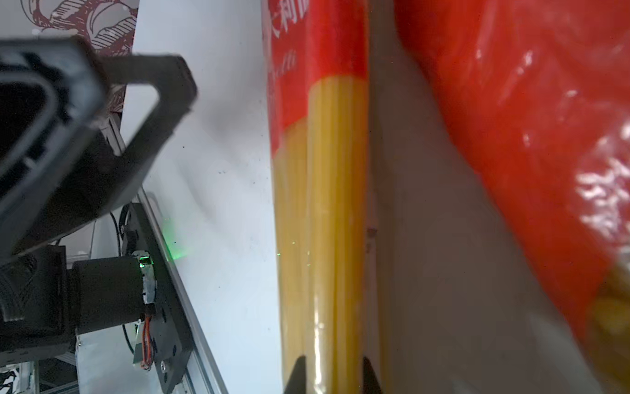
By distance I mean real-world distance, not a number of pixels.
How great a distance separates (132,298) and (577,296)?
0.338 meters

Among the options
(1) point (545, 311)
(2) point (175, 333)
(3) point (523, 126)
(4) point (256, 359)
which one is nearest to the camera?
(3) point (523, 126)

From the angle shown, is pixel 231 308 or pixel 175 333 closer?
pixel 231 308

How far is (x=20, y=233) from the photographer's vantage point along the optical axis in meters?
0.102

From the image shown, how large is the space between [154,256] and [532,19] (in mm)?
348

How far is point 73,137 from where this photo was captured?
87 mm

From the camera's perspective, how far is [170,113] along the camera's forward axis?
121 millimetres

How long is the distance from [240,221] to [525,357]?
0.170m

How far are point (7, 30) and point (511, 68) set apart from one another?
575 millimetres

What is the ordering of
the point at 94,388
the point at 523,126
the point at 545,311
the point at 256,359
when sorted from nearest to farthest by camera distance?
the point at 523,126 < the point at 545,311 < the point at 256,359 < the point at 94,388

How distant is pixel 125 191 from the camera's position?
14.1 cm

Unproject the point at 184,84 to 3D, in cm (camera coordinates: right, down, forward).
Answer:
(-4.8, -3.9, 11.7)

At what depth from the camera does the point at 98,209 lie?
0.145m

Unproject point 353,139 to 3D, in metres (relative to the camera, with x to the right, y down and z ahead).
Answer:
(0.009, -0.012, 0.071)

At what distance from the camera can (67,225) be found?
0.136m

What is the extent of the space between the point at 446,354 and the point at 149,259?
0.307 meters

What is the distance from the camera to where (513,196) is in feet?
0.220

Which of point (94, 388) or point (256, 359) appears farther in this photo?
point (94, 388)

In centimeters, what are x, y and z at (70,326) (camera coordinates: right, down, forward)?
(-20.2, 10.0, 27.0)

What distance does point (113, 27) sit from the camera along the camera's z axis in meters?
0.462

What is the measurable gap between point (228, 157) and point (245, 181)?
0.028 m

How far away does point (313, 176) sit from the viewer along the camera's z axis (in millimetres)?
71
